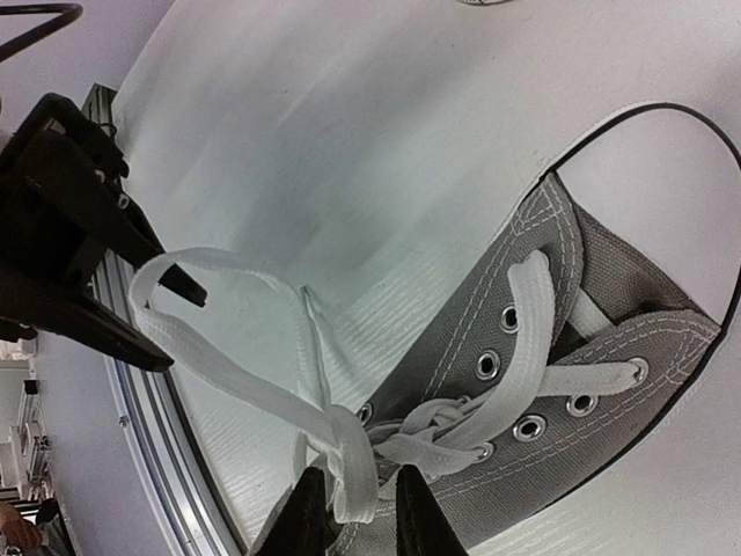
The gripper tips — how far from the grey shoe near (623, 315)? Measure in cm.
8.2cm
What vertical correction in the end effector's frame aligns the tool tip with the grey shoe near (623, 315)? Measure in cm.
up by 3.6cm
